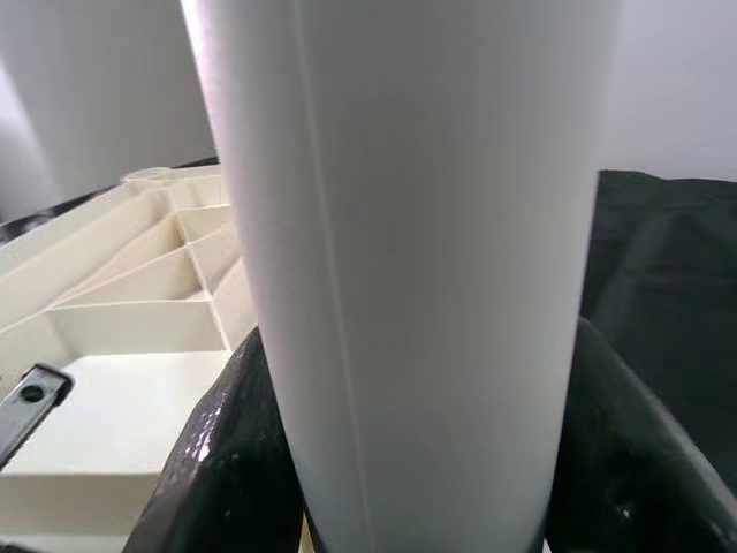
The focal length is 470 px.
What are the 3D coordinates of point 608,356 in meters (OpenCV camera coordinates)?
(0.035, 0.012, 0.067)

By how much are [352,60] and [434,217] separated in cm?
1.9

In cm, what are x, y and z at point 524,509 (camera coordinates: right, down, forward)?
(2.0, 3.0, 5.8)

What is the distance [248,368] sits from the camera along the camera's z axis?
6.6cm

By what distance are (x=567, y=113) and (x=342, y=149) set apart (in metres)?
0.026

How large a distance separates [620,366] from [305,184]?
0.050 meters

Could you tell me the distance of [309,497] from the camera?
6.3cm

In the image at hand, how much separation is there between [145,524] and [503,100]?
63mm

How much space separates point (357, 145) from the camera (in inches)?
2.08

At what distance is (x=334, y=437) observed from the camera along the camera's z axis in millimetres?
55

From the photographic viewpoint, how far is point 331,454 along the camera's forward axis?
5.6 centimetres

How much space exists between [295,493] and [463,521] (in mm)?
23

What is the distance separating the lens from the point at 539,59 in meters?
0.047

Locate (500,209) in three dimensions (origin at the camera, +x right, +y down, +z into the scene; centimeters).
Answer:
(1.5, -0.7, 5.3)

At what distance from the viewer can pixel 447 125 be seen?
50 millimetres

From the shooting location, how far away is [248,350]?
0.069m

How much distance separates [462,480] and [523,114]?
4.2cm

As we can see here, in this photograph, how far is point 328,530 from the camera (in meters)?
0.063
